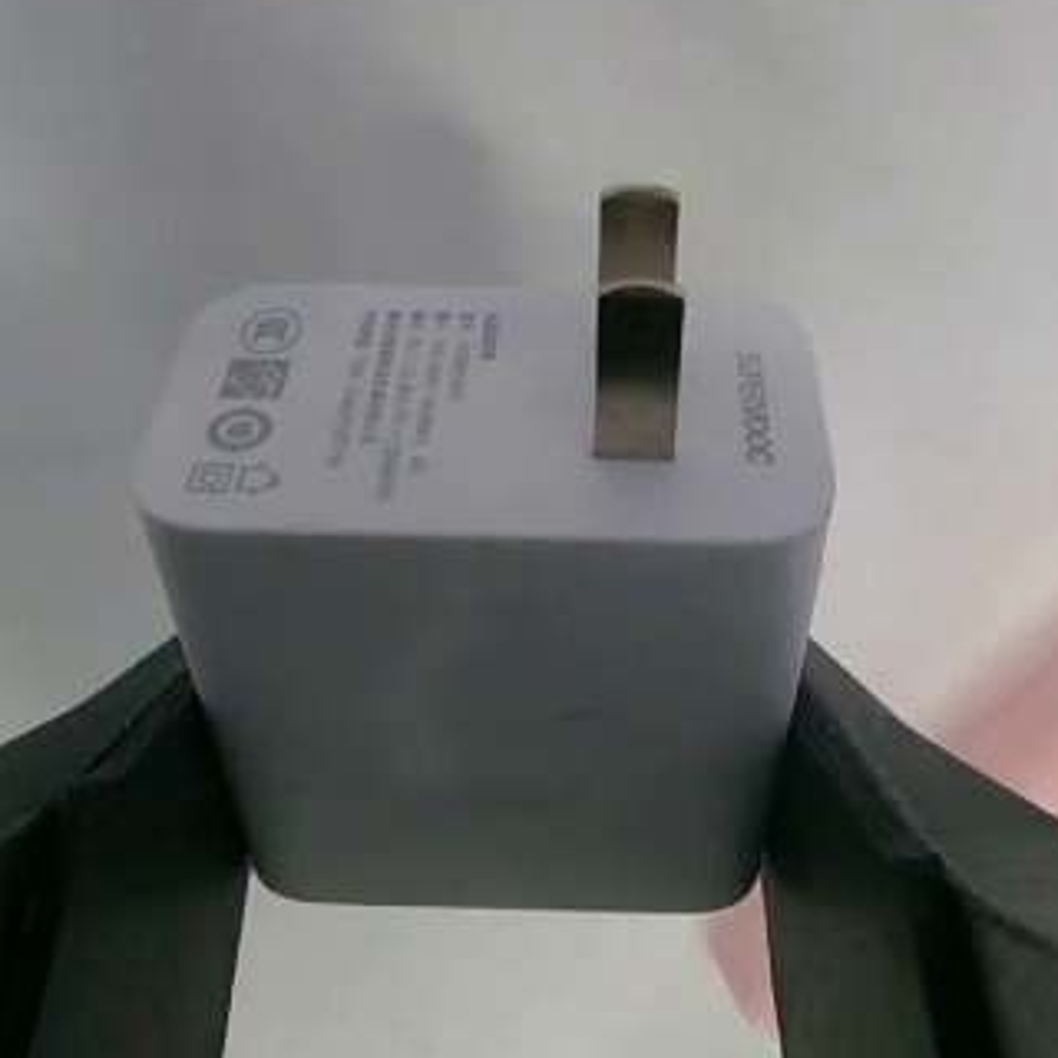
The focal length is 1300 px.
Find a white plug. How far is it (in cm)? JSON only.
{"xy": [490, 540], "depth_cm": 9.3}
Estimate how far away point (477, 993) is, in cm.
30.5
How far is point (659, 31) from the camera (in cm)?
17.1
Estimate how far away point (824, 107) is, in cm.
18.8
